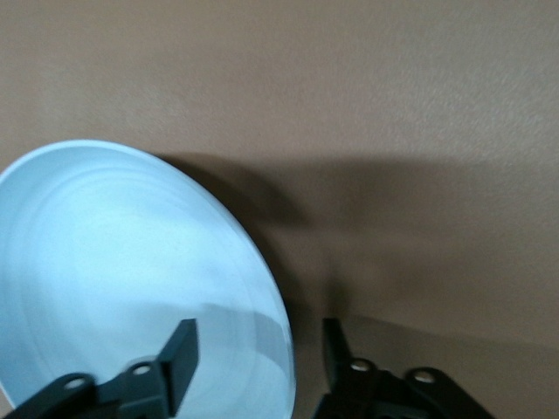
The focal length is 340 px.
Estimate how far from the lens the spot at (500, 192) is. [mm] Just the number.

130

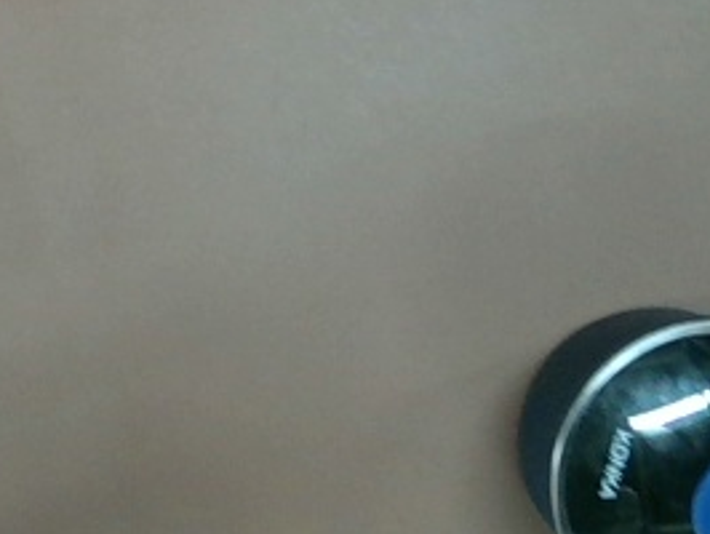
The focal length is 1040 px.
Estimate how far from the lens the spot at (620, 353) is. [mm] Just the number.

557

